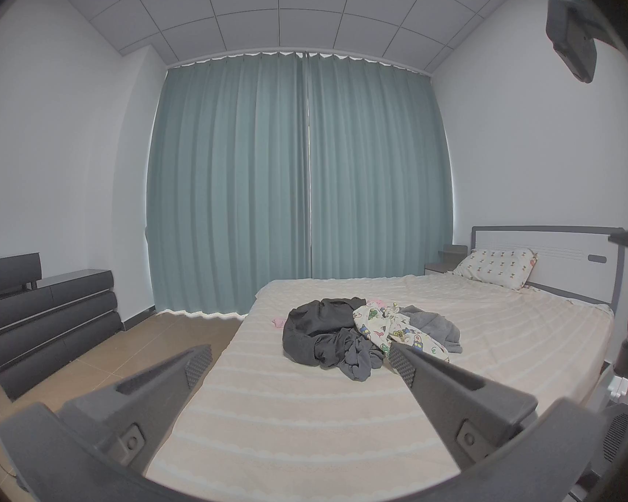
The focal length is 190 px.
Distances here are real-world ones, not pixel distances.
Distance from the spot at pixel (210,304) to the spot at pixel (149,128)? The Euclidean distance from the spot at pixel (149,128) to the spot at pixel (210,304) measures 2.01 m.
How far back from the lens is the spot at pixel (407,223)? Measured from the camera, the spot at pixel (407,223) is 1.86 m away.
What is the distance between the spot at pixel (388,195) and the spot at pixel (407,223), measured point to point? The Euclidean distance from the spot at pixel (388,195) to the spot at pixel (407,223) measures 0.35 m.
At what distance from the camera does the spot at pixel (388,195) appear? The spot at pixel (388,195) lies at roughly 1.81 m from the camera.
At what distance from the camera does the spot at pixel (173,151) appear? The spot at pixel (173,151) sits 1.48 m from the camera.
